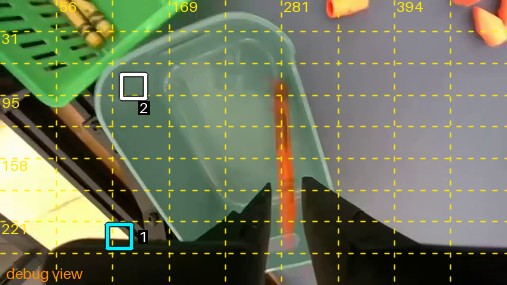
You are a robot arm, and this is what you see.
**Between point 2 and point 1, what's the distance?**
0.193 m

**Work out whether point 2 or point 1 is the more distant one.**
Point 1

